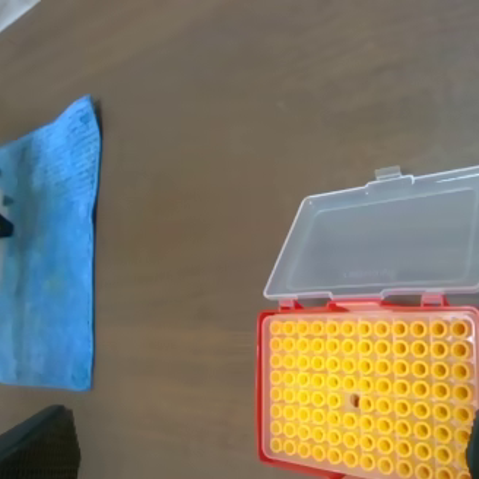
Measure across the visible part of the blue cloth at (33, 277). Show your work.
Real size ~ 30.1 cm
Endpoints: (30, 384), (39, 129)
Apparent size = sqrt((39 - 30)**2 + (384 - 129)**2) = 255 px
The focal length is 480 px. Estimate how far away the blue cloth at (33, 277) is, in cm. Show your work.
Depth = focal length * real size / apparent size = 480 * 30.1 / 255 = 56.7 cm
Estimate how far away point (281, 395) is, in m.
0.260
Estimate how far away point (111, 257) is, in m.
0.467
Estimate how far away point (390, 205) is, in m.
0.288
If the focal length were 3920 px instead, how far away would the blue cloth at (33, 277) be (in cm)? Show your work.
Depth = focal length * real size / apparent size = 3920 * 30.1 / 255 = 462.7 cm
